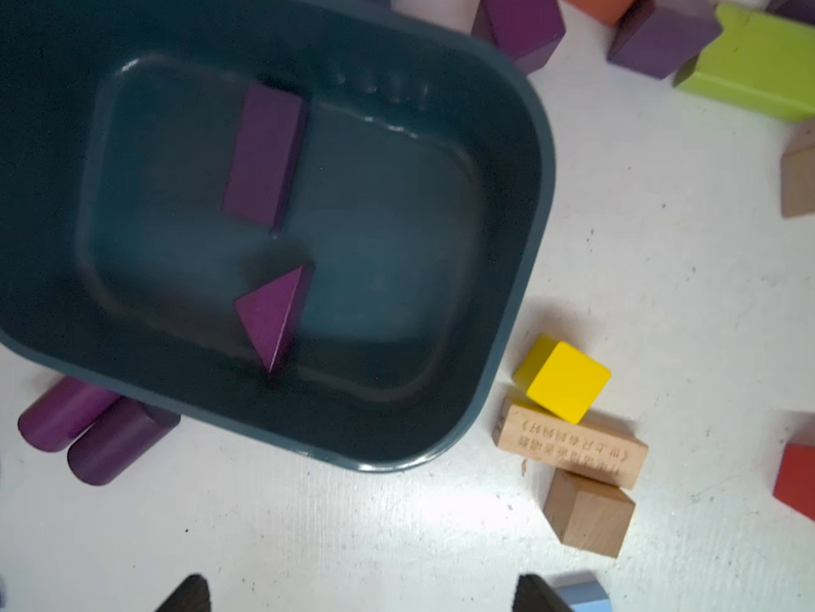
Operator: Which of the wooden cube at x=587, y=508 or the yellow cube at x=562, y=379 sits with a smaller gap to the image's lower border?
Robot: the wooden cube
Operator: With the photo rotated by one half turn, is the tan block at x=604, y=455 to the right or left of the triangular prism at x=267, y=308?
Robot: left
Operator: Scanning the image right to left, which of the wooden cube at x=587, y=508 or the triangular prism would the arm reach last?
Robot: the triangular prism
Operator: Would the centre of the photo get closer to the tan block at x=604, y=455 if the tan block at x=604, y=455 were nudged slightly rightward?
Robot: no
